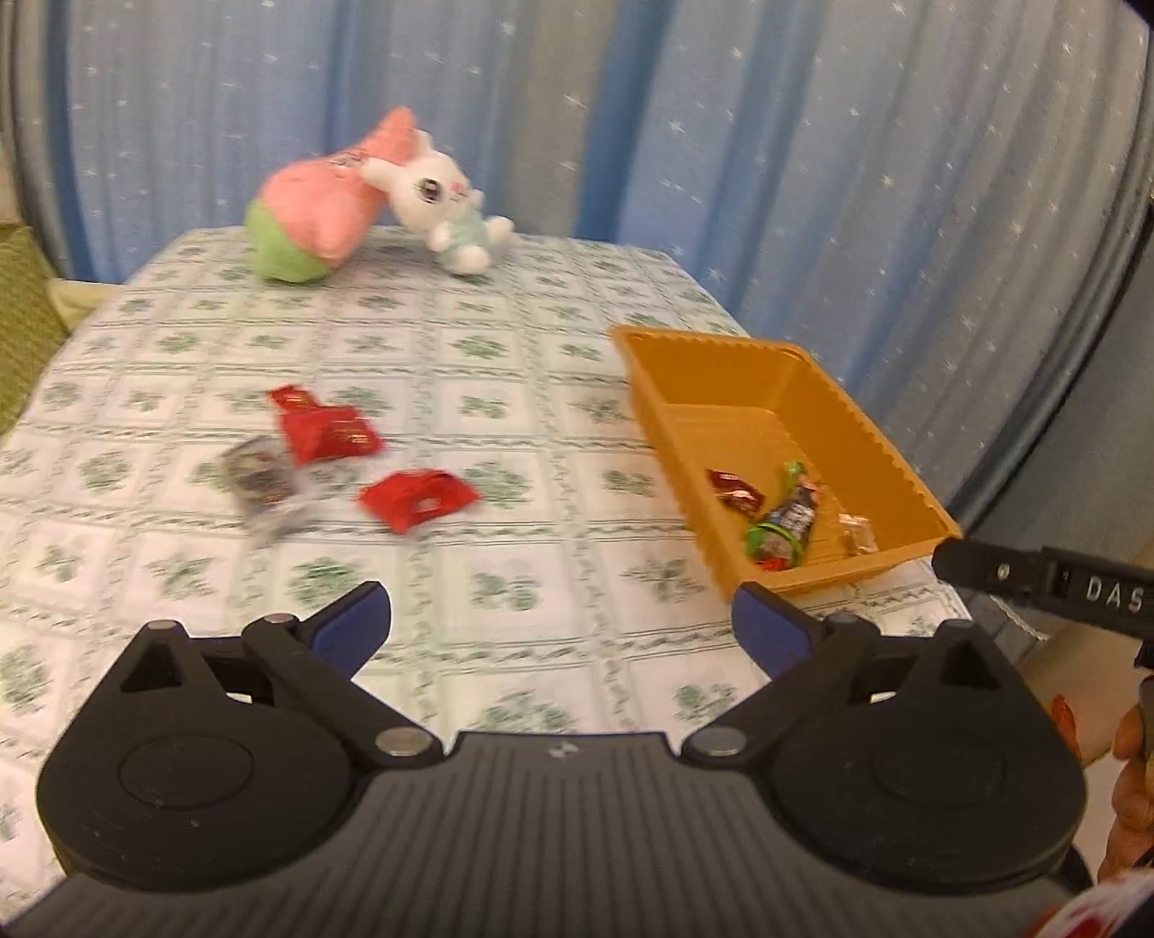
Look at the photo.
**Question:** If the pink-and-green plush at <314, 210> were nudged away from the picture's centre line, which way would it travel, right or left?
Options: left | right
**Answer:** left

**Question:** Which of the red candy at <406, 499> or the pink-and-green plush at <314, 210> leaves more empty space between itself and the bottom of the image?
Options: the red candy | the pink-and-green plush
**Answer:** the pink-and-green plush

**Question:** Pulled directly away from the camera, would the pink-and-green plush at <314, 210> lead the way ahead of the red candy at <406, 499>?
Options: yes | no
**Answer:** yes

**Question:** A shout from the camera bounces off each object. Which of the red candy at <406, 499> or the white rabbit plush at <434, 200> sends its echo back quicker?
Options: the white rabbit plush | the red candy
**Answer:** the red candy

